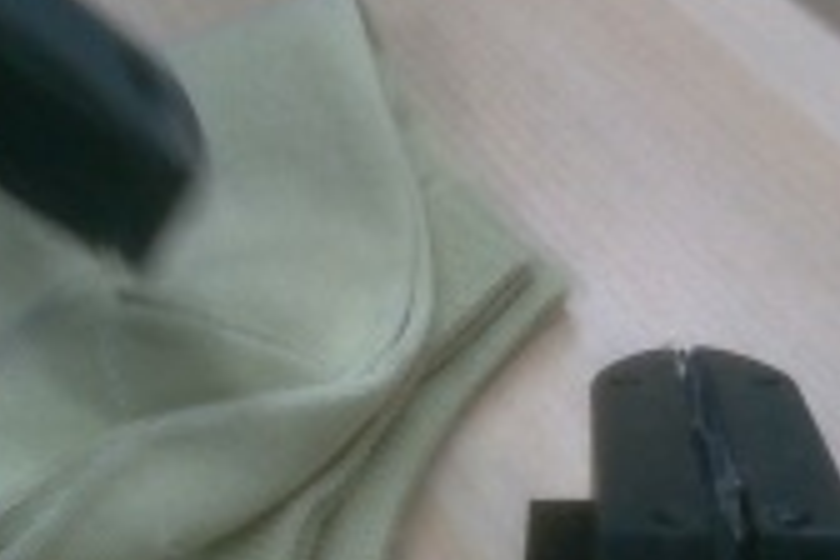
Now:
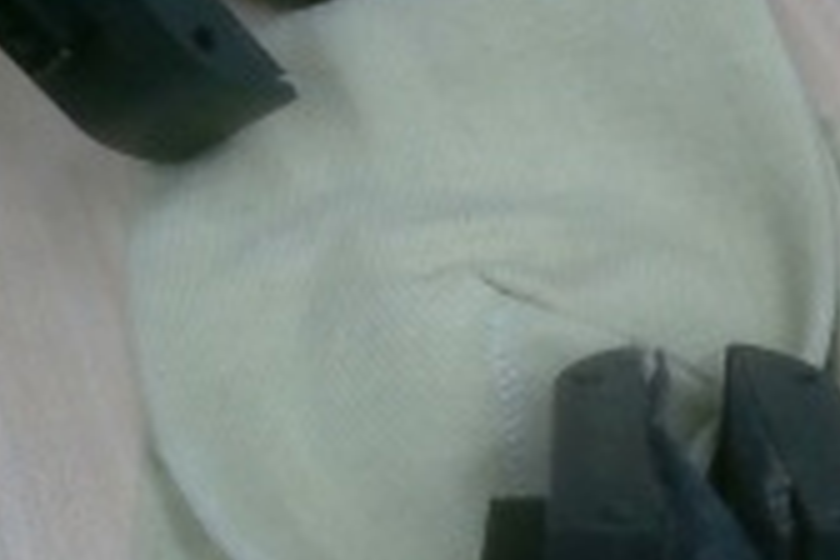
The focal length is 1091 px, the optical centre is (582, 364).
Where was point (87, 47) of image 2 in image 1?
moved
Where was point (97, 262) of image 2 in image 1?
out of view
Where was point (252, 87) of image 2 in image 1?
moved
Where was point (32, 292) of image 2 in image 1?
out of view
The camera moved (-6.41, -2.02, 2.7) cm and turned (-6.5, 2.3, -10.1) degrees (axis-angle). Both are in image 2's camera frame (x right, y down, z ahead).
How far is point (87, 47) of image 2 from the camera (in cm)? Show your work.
Match in image 1: it moved, so can't triangulate
Estimated depth ≈ 11.7 cm
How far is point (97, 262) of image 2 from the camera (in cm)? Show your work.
Match in image 1: out of view, so can't triangulate
Estimated depth ≈ 13.9 cm
